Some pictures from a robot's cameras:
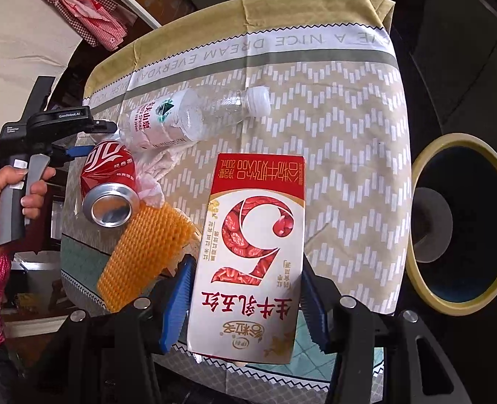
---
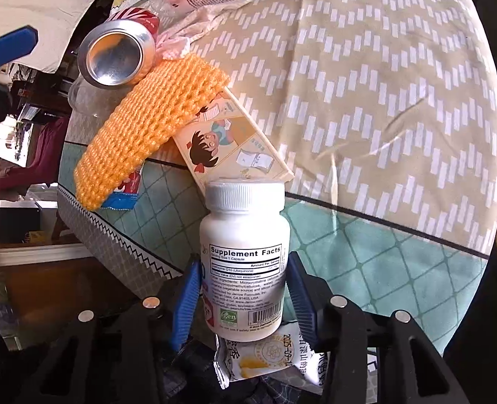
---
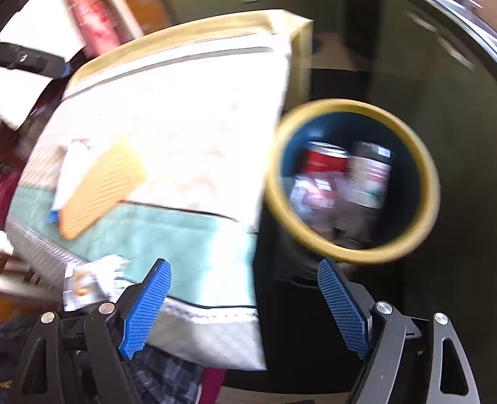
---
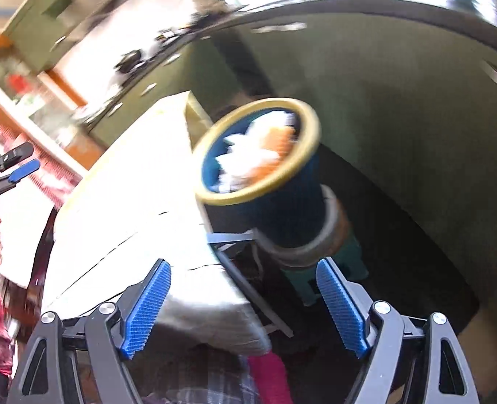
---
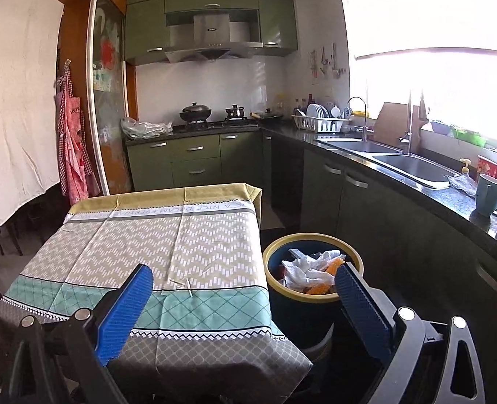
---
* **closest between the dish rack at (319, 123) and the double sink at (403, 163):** the double sink
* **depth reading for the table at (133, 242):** 47.8cm
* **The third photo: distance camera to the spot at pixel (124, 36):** 100.8cm
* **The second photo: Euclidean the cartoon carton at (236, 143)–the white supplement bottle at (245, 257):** 8.0cm
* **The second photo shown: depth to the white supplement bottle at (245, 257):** 9.7cm
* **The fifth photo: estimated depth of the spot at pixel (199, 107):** 202.0cm
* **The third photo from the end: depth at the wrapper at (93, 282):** 17.7cm
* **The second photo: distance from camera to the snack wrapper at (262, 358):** 11.8cm
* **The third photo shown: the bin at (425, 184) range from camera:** 22.8cm
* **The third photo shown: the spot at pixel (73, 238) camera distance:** 23.9cm
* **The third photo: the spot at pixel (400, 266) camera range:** 70.2cm
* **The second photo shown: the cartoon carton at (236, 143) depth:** 14.5cm
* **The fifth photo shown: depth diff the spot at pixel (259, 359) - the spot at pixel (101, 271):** -14.4cm
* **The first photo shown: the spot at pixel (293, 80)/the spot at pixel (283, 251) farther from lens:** the spot at pixel (293, 80)
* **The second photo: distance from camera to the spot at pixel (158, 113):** 16.0cm
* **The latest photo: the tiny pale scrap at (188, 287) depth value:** 35.3cm
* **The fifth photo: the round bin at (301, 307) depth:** 39.4cm
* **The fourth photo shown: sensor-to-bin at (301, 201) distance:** 38.5cm
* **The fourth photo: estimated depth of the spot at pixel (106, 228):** 35.9cm
